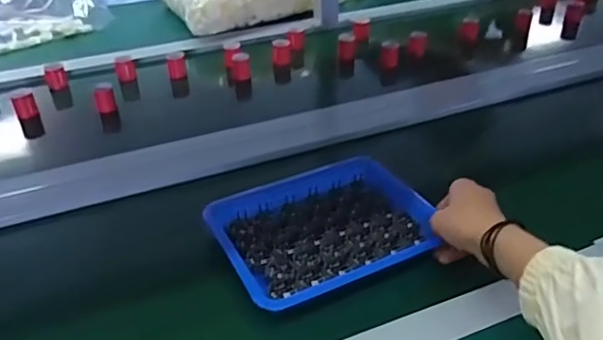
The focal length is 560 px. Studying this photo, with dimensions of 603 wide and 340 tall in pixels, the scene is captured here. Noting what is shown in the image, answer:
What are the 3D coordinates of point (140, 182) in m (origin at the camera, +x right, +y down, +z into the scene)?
(-0.415, 0.032, 1.453)

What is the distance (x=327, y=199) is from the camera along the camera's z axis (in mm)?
627

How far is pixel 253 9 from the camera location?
3.465ft

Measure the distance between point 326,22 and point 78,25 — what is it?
1.566 ft

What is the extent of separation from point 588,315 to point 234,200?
1.213 ft

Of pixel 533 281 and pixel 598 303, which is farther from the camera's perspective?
pixel 533 281

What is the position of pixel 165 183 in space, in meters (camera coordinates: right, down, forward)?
(-0.353, 0.035, 1.465)

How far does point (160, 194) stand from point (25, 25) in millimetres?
561

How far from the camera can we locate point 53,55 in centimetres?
109.3

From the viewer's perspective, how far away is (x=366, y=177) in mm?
654

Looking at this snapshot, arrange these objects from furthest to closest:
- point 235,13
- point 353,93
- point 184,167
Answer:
point 184,167 > point 353,93 > point 235,13

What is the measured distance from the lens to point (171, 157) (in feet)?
4.770

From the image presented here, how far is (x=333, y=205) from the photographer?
0.620 metres

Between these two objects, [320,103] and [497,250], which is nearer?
[497,250]

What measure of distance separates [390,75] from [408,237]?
47.2cm

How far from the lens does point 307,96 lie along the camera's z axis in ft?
4.006

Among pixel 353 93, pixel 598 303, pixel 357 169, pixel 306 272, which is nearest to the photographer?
pixel 598 303

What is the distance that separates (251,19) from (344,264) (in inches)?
26.02

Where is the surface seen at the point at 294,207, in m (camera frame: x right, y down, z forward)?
(-0.008, 0.041, 0.617)

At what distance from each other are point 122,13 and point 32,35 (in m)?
0.171

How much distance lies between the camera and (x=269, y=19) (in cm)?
108.9

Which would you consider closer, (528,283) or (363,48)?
(528,283)

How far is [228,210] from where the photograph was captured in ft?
1.974
